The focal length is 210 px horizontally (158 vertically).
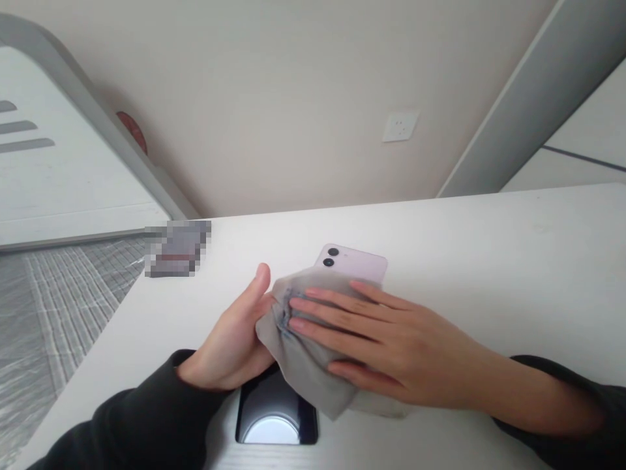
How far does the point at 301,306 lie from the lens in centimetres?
19.1

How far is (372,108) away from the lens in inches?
25.39

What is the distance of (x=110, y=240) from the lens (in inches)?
25.73

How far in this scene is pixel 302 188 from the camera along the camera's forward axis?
0.80m

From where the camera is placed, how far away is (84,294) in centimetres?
47.9

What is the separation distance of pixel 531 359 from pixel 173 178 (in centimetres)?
87.7

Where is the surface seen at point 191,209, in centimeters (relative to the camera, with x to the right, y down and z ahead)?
(-45.3, -12.7, 72.3)

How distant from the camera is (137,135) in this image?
53.5 cm

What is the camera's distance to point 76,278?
520mm

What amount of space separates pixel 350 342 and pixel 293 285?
0.08m

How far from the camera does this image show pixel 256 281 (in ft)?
0.54

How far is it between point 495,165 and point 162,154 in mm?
1018

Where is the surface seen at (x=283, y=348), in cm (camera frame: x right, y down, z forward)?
(-2.7, 13.6, 18.1)

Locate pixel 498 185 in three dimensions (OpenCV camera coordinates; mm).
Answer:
(571, -203, 726)

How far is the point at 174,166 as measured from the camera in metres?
0.63
